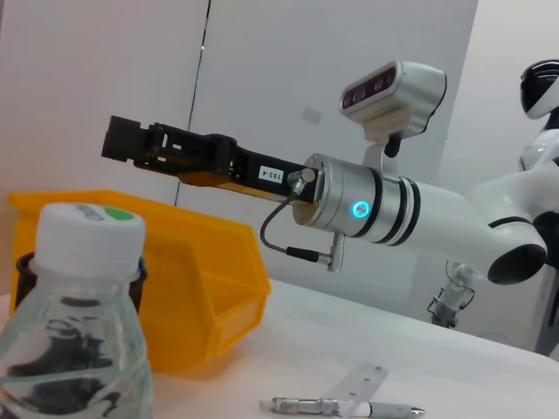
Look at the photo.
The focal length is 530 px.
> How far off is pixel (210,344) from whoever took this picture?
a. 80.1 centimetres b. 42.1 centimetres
b.
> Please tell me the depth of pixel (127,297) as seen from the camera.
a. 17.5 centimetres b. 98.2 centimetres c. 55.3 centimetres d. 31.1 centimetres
a.
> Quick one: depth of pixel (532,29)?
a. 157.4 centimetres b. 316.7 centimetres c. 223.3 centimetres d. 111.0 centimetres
c.
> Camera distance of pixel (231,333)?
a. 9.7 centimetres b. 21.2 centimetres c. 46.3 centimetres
c.
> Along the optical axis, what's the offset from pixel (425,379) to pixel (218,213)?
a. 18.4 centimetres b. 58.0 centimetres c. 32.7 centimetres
c.
